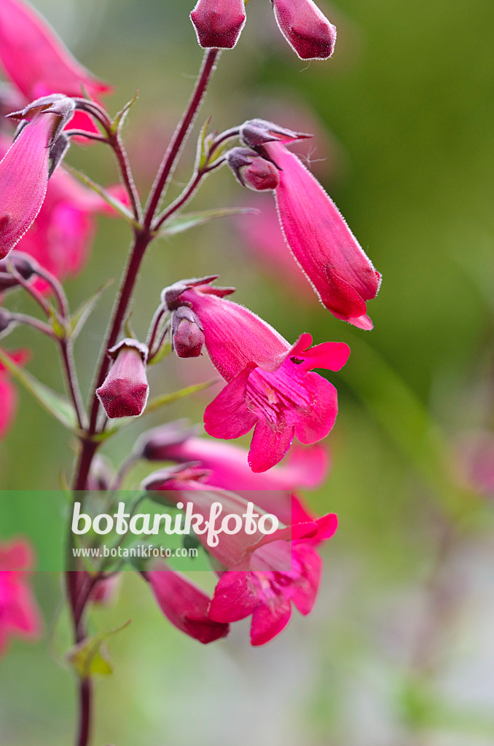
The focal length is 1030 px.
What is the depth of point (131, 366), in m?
0.15
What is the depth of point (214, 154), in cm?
15.6
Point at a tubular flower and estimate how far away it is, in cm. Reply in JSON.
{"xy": [264, 379], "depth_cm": 16.1}
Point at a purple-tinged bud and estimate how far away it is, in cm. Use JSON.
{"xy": [125, 381], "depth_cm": 14.3}
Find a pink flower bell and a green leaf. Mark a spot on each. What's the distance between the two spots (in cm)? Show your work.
Pink flower bell: at (323, 242), depth ≈ 15.5 cm
Green leaf: at (199, 219), depth ≈ 15.9 cm
Offset across the image ≈ 1.9 cm
Depth offset = 15.9 - 15.5 = 0.4 cm
Distance = √(offset across the image² + depth offset²) = √(1.9² + 0.4²) = 1.9 cm
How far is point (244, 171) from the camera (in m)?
0.15
